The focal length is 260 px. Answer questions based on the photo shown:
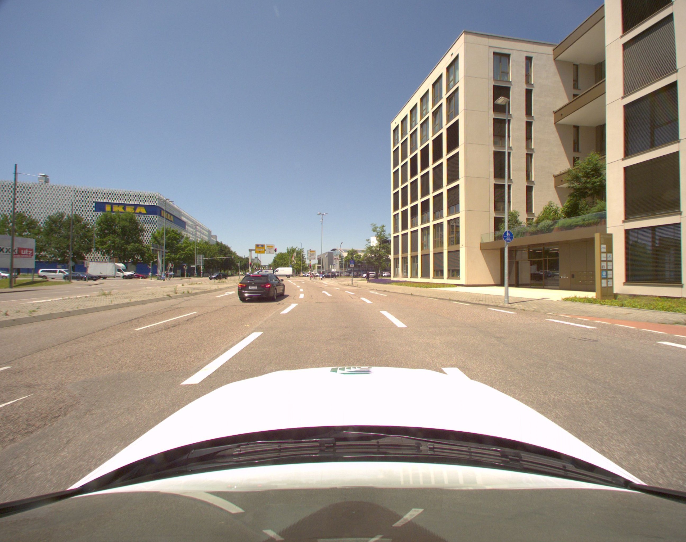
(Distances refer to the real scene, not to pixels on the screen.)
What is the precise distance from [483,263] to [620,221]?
40.3 feet

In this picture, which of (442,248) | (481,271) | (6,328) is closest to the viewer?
(6,328)

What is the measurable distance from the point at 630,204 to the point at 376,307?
52.6ft

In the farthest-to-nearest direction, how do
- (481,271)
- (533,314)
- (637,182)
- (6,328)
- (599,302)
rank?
1. (481,271)
2. (637,182)
3. (599,302)
4. (533,314)
5. (6,328)

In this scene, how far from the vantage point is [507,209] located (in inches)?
1081

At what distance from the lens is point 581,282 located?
2014cm

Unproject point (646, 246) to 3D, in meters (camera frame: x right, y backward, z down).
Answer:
(16.13, -13.86, -1.24)

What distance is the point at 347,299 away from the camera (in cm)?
1414

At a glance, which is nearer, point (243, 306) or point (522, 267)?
point (243, 306)

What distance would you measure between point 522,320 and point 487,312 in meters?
1.74

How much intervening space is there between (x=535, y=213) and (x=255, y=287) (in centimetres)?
2986

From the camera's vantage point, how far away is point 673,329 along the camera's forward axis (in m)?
6.55

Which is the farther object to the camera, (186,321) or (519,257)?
(519,257)

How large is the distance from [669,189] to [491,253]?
14133 mm

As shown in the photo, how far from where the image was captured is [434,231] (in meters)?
31.9

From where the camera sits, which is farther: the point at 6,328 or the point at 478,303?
the point at 478,303

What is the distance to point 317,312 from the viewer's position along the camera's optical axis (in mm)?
9180

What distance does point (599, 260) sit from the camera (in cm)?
1326

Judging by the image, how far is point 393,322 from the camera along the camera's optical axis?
7.39m

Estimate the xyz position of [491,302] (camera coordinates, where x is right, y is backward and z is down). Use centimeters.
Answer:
(712, -1275, 162)

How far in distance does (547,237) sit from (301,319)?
71.1 ft

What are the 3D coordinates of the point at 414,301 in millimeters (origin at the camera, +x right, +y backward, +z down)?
(3417, -13080, 1633)

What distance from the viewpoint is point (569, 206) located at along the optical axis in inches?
870
